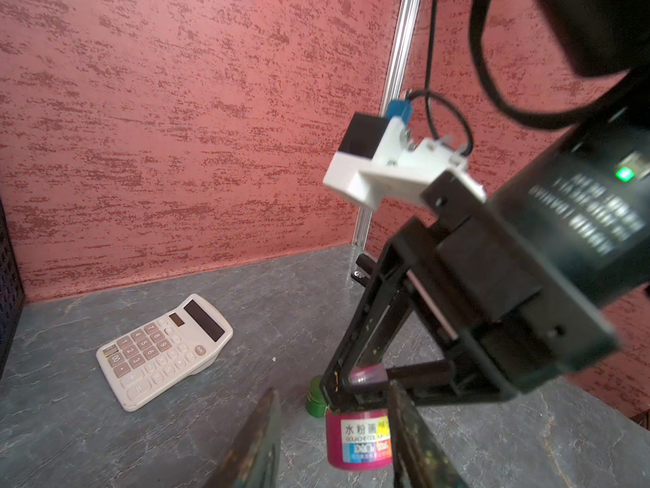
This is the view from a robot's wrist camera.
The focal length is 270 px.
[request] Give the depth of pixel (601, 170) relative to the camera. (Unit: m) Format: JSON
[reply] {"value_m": 0.08}
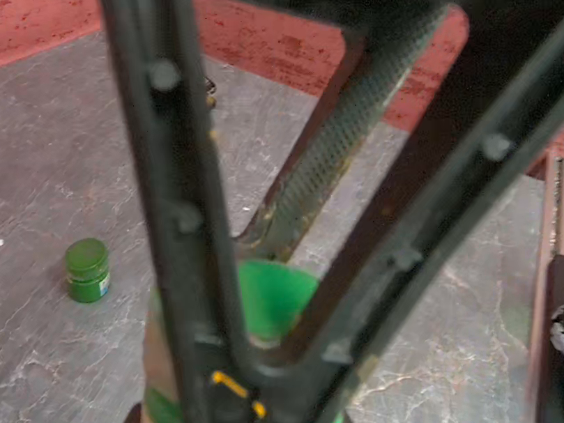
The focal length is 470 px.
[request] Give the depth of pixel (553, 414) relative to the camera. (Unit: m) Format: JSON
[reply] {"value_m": 0.38}
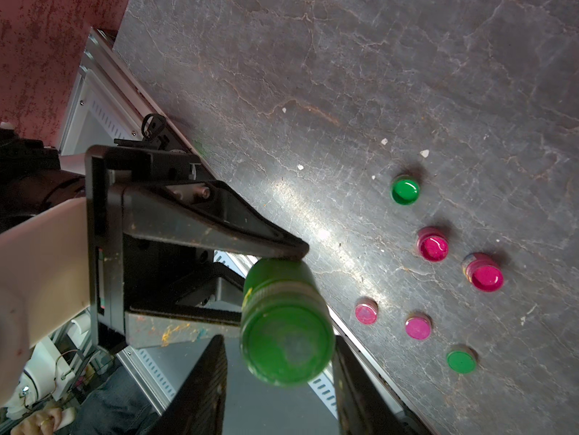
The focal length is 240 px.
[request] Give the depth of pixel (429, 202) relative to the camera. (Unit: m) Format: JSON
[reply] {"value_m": 0.31}
